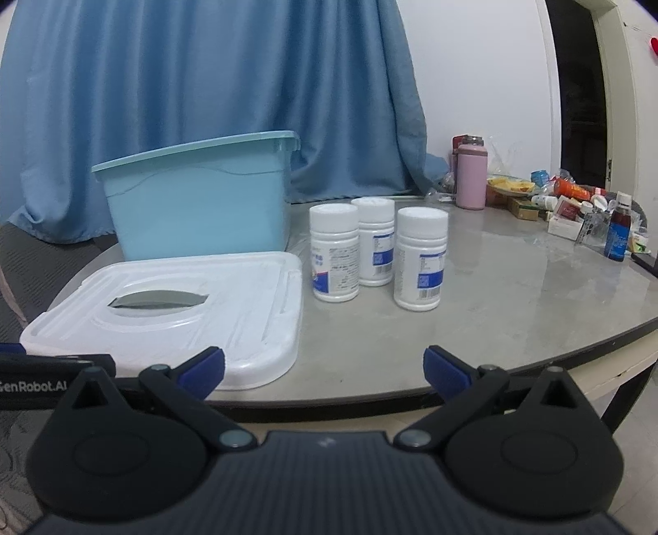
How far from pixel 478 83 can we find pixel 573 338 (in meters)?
0.986

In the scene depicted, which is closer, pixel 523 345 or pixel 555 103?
pixel 523 345

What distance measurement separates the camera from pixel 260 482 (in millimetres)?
43

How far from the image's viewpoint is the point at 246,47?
0.660 m

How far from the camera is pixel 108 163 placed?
12.64 inches

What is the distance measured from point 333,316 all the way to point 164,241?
0.270m

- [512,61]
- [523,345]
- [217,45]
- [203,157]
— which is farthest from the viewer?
[512,61]

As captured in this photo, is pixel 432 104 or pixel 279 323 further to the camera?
pixel 432 104

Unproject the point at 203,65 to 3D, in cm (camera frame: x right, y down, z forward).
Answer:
(-35.4, -60.9, 67.8)

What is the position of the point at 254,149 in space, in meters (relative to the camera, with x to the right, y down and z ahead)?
(-0.086, -0.152, 0.341)

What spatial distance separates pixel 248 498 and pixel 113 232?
3.559 feet

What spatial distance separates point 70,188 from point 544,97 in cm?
172.8

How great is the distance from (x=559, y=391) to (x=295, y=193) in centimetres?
80.4

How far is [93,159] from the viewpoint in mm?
718

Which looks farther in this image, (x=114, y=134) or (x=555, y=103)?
(x=555, y=103)

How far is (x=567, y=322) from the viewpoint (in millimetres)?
236

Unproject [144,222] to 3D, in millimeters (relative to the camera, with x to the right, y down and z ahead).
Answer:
(-257, -75, 373)

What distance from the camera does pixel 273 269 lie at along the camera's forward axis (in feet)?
1.179

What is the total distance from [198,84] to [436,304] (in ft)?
2.809

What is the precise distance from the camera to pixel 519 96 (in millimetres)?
832

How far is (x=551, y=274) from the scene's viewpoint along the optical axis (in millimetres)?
340

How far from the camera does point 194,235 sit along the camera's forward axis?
15.16 inches

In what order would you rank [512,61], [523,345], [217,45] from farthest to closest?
[512,61]
[217,45]
[523,345]
